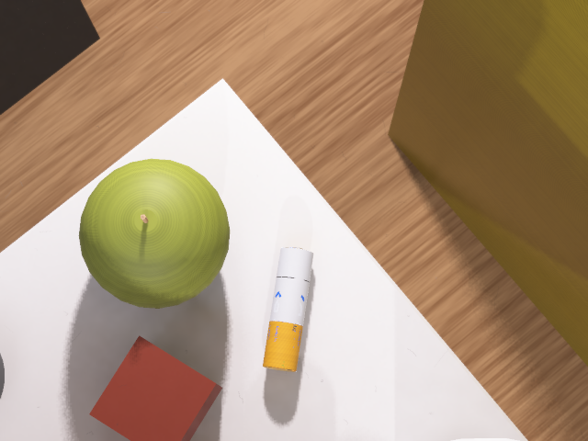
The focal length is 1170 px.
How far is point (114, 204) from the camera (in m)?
0.583
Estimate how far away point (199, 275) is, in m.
0.593
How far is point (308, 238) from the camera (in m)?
0.649
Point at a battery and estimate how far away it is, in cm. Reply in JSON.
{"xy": [288, 309], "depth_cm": 62.3}
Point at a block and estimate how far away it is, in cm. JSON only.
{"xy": [154, 397], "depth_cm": 58.8}
